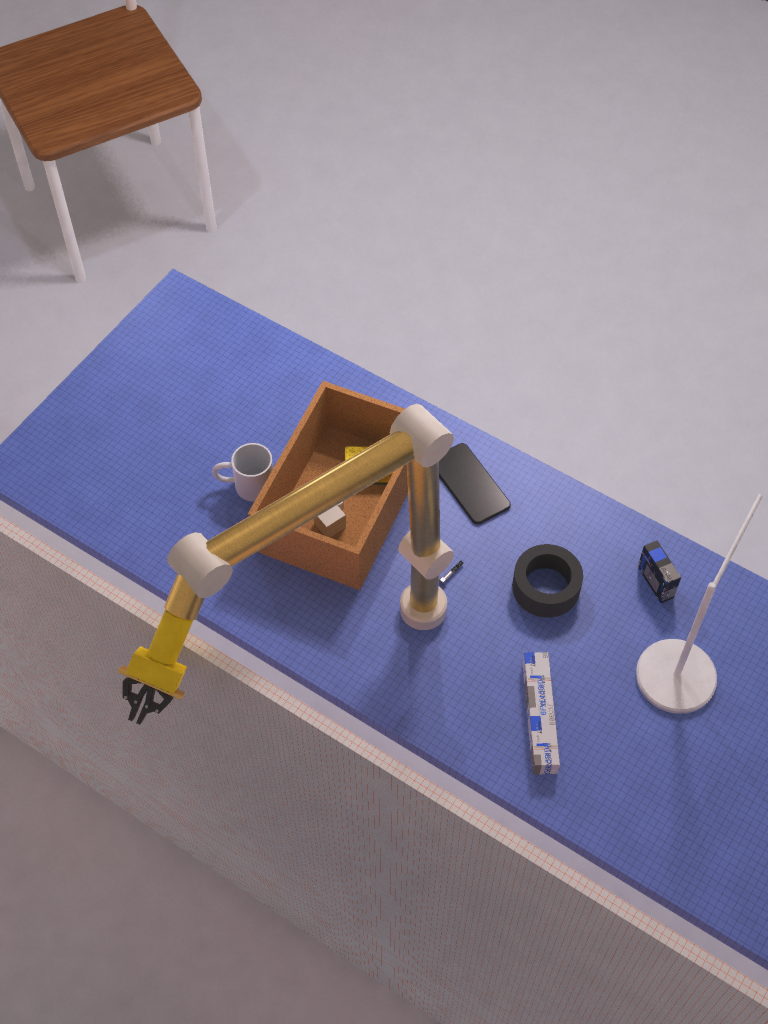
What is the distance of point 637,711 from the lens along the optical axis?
2.272 meters

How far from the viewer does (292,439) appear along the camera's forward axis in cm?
241.2

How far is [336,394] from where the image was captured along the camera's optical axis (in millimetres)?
2477

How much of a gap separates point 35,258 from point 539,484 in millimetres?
1871

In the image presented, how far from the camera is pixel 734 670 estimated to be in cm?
231.1

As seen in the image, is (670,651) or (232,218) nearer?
(670,651)

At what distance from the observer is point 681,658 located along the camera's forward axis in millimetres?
2237

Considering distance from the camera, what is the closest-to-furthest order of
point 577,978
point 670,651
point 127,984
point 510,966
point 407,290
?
point 577,978 → point 510,966 → point 670,651 → point 127,984 → point 407,290

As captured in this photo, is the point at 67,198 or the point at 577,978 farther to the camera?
the point at 67,198

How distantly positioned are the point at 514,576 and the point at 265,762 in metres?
0.535

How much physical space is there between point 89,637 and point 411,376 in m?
1.600

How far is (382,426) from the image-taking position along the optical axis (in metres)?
2.500

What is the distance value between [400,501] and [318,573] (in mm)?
194

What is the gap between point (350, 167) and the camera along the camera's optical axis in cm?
396.6

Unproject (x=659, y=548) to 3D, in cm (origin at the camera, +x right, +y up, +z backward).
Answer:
(45.9, -6.1, -235.1)

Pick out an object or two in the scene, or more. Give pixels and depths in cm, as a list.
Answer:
- mug [247, 470]: 251.8 cm
- block [331, 521]: 241.5 cm

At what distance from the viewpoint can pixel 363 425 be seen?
8.275 feet

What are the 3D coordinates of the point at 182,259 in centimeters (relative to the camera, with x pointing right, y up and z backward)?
(-54.0, 67.6, -378.3)
